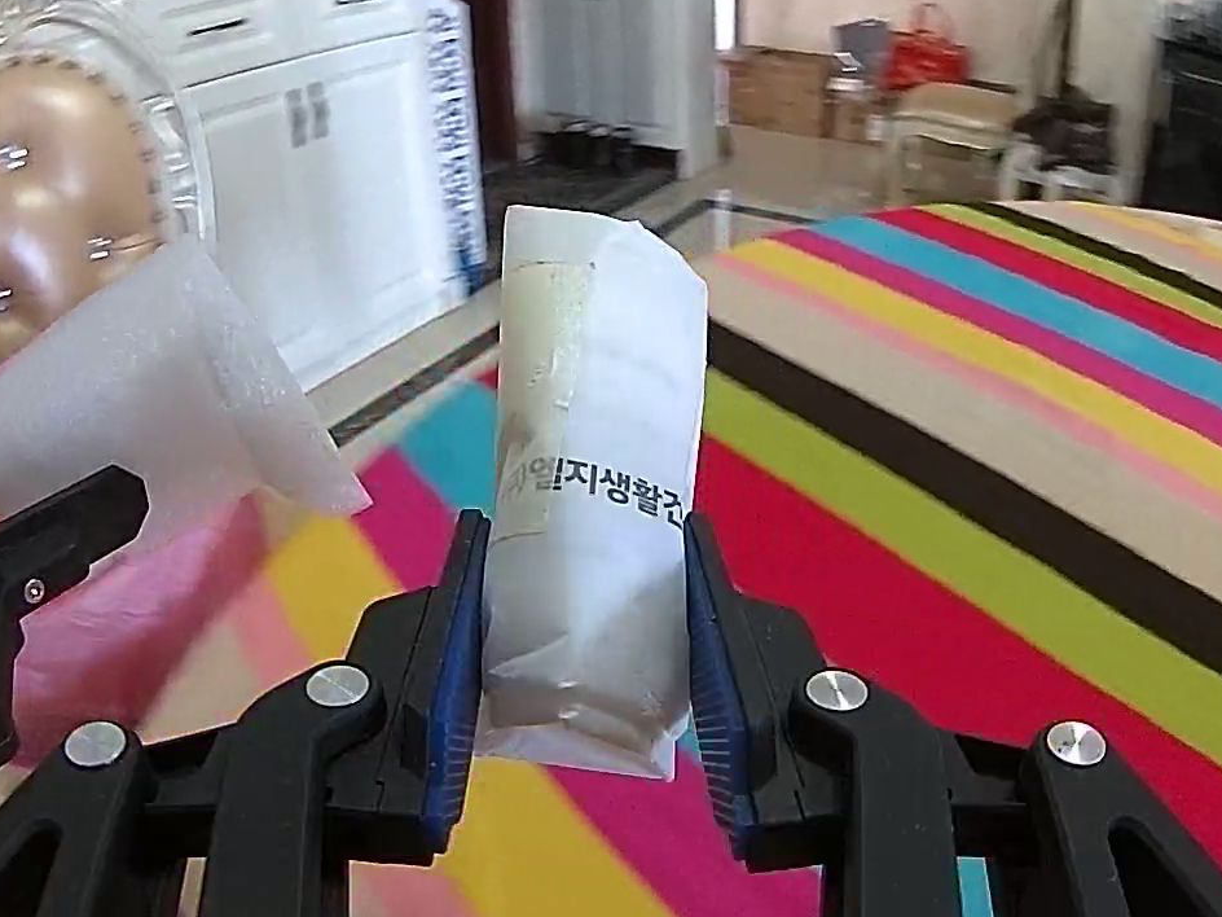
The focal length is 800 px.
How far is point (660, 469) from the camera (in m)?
0.115
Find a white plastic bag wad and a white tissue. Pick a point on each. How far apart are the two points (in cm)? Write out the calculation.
White plastic bag wad: at (601, 378), depth ≈ 11.8 cm
White tissue: at (162, 378), depth ≈ 15.4 cm
Gap across the image ≈ 9.1 cm
Depth gap = 15.4 - 11.8 = 3.6 cm
Straight-line distance = √(gap across the image² + depth gap²) = √(9.1² + 3.6²) = 9.8 cm
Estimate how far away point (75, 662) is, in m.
0.256
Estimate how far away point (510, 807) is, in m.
0.221
